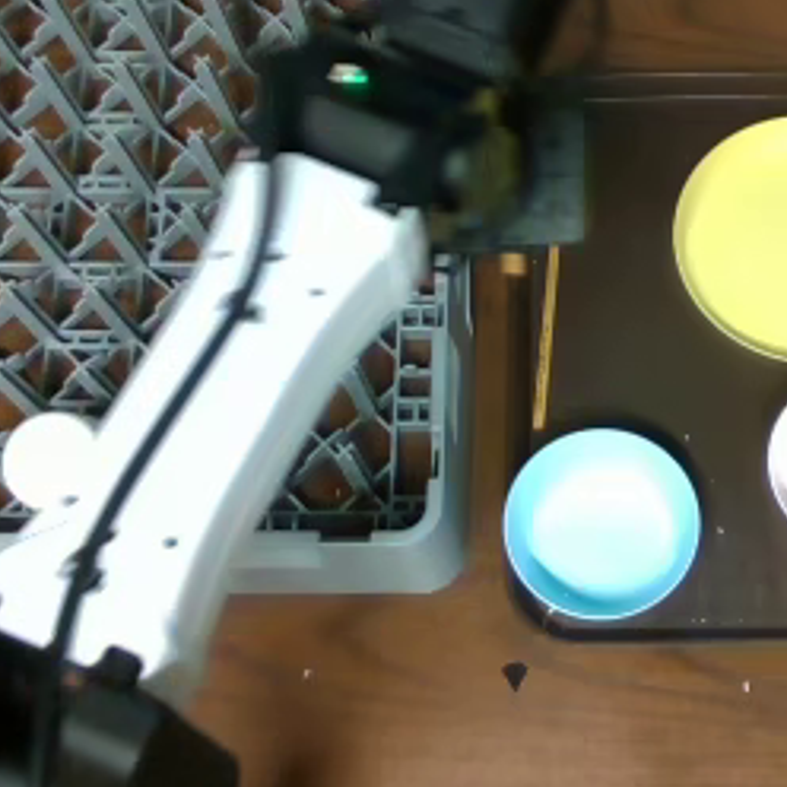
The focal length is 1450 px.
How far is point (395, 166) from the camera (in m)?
0.489
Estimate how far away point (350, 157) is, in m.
0.490
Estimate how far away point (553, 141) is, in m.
0.675
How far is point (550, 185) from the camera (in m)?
0.677
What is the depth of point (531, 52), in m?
0.580
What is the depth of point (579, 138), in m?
0.674
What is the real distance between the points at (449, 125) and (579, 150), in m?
0.183
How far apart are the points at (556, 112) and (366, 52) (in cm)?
17.4
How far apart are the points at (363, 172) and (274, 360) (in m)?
0.072
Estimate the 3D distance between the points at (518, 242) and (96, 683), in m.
0.324
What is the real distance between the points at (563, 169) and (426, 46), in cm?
13.3
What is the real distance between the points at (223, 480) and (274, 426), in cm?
2.8
